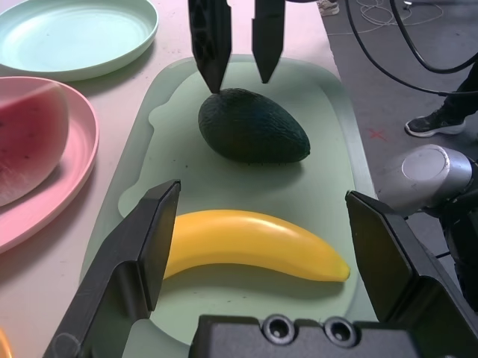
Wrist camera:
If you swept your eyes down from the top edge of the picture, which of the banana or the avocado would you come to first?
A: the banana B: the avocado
B
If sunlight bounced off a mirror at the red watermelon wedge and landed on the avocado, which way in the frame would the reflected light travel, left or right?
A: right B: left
A
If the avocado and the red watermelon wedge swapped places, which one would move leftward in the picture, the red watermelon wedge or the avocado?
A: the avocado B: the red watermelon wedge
A
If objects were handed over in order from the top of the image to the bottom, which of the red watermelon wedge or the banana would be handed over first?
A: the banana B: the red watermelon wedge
B
